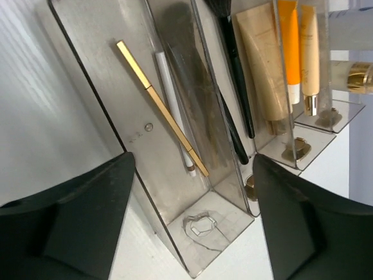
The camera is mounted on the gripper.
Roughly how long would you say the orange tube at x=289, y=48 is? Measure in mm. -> about 114 mm
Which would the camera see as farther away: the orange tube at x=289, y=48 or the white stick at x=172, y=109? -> the orange tube
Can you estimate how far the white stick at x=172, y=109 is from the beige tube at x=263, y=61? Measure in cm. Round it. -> about 11 cm
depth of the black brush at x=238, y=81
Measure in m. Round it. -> about 0.26 m
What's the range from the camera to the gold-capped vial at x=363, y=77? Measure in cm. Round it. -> about 28 cm
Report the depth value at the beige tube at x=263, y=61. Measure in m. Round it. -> about 0.26 m
